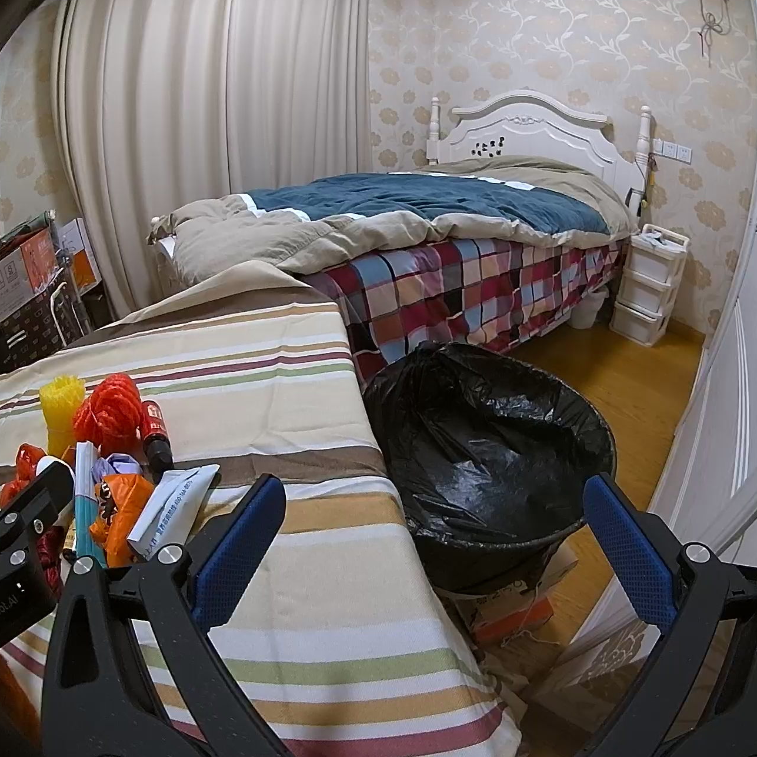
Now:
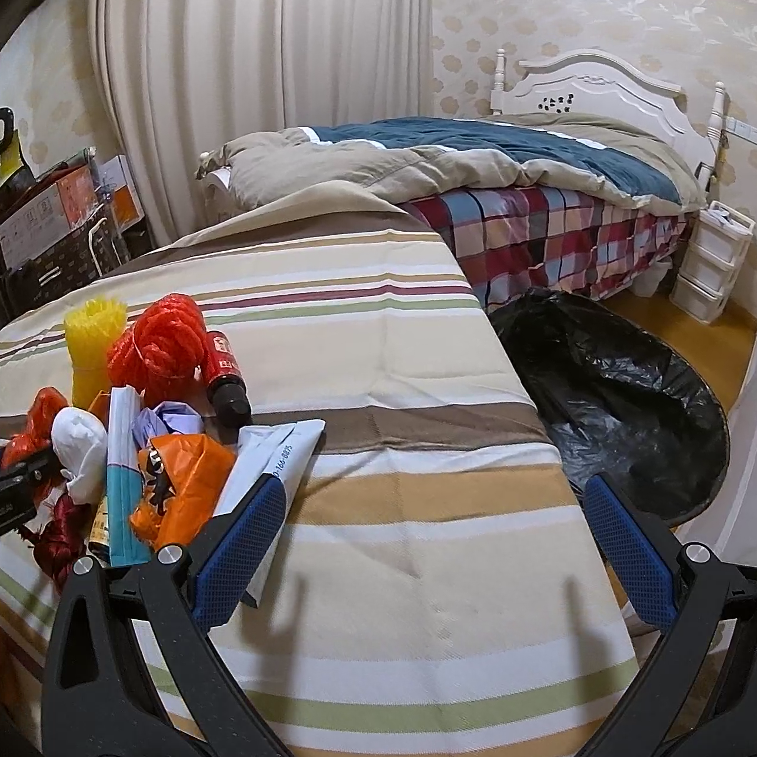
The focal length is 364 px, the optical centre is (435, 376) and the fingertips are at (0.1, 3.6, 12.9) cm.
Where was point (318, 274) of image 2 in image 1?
[231, 349]
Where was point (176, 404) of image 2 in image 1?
[122, 455]
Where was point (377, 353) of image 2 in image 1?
[263, 414]
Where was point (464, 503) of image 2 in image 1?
[308, 521]
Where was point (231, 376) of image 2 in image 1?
[158, 435]
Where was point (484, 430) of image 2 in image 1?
[329, 468]
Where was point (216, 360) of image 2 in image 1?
[149, 423]
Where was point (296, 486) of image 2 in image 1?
[196, 510]
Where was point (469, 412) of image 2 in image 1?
[321, 455]
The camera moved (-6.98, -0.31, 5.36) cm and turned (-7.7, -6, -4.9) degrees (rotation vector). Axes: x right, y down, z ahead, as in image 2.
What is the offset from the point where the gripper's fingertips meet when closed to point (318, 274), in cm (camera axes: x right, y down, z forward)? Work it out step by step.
Same point in image 1: (231, 349)
Lens distortion: too large to triangulate
Depth ≈ 28.9 cm
Right of the camera ≈ -9.9 cm
Down from the camera ≈ -8.6 cm
Offset = (right, down, depth) - fingertips = (-9.9, -8.6, 28.9) - (0.1, 3.6, 12.9) = (-10.0, -12.2, 16.0) cm
Is that point where the fingertips would close? no
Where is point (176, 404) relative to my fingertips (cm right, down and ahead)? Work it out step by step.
Same point in image 1: (122, 455)
Lens distortion: too large to triangulate
Depth ≈ 15.5 cm
Right of the camera ≈ -13.6 cm
Down from the camera ≈ 1.5 cm
Offset = (right, down, depth) - fingertips = (-13.6, 1.5, 15.5) - (0.1, 3.6, 12.9) = (-13.7, -2.1, 2.6) cm
Is that point where the fingertips would close? no
